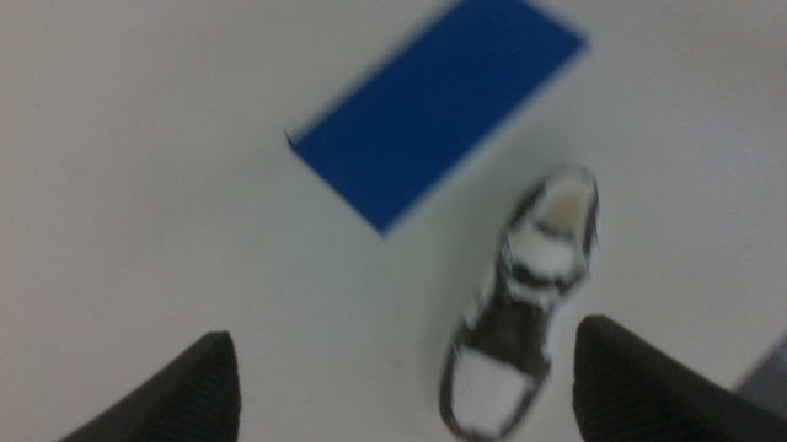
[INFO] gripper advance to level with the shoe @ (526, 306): 14.7 cm
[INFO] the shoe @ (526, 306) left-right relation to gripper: right
